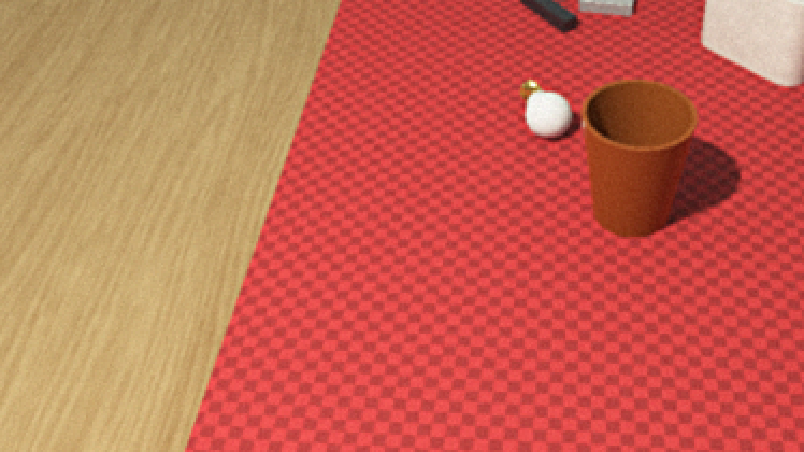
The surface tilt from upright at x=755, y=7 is 0°.
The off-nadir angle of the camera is 46°.
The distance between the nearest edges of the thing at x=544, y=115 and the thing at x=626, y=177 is 6.0 cm.
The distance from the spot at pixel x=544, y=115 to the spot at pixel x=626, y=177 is 12.7 cm.
